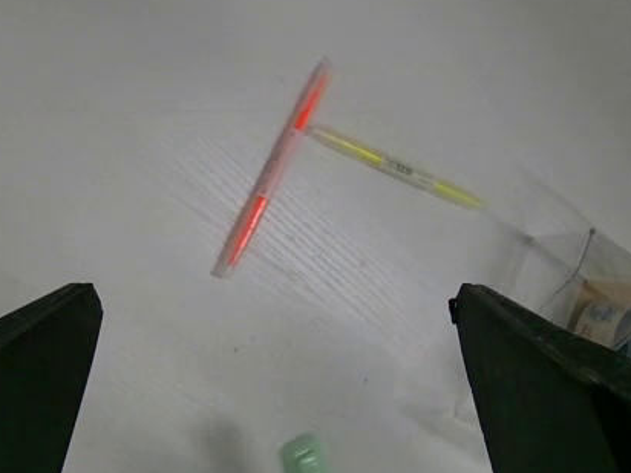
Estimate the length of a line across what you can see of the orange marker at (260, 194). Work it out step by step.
Physical size ≈ 15.4 cm
Edge pixels: (219, 276), (328, 65)
Size in the image = sqrt((328 - 219)^2 + (276 - 65)^2) = 237 px
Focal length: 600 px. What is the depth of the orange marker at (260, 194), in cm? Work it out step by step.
Distance = focal length * physical size / size in the image = 600 * 15.4 / 237 = 39.0 cm
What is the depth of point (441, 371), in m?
0.436
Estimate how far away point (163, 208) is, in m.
0.347
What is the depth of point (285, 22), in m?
0.380
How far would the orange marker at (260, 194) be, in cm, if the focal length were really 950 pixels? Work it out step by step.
Distance = focal length * physical size / size in the image = 950 * 15.4 / 237 = 61.7 cm
